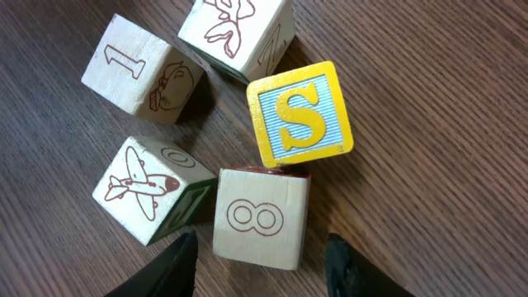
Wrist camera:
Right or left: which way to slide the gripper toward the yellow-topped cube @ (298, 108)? From what I can see, right.
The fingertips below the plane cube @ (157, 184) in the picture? Yes.
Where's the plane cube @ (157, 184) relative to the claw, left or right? Hmm, left.
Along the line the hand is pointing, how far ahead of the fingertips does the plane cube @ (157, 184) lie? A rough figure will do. The plane cube @ (157, 184) is 1 centimeter ahead.
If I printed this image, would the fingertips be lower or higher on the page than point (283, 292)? The fingertips are higher in the image.
